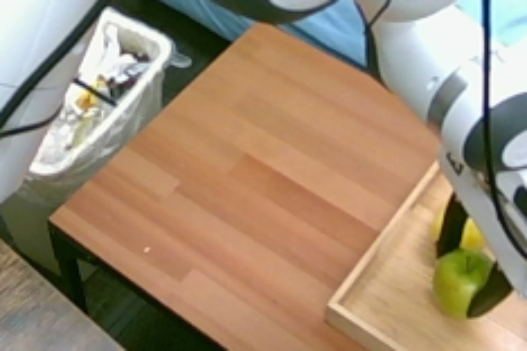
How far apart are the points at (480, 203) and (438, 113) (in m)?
0.192
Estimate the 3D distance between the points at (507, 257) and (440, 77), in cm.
21.6
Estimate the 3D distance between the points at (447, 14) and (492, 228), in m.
0.230
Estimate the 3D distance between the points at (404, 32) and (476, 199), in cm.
22.5
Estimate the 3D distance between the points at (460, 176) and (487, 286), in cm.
11.1
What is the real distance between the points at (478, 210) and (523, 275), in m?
0.089
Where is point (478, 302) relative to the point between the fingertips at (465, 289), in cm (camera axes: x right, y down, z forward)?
-0.2, 0.2, -4.8
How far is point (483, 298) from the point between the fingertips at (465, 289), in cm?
5.6
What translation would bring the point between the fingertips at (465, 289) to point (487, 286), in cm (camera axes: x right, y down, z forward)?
0.2, -1.8, -6.4
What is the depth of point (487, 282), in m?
0.870
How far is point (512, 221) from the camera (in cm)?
82.2
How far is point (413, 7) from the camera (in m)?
0.550
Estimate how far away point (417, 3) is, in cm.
54.5
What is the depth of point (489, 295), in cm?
86.7
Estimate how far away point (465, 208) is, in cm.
91.1
